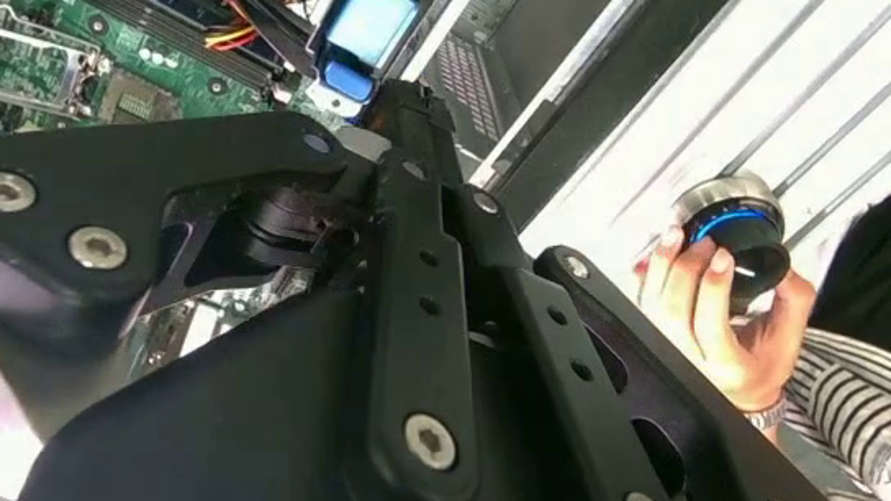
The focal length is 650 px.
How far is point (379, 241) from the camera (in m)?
0.092
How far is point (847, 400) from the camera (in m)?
0.642
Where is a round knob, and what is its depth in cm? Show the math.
Pixel: (737, 231)
Endpoints: (704, 182), (775, 286)
Size in pixels = √((775 − 704)² + (286 − 182)²) = 126 px
Physical size ≈ 7.6 cm
Distance = focal length × physical size ÷ size in pixels = 650 × 7.6 ÷ 126 = 39.2 cm
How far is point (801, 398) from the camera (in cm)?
69.5
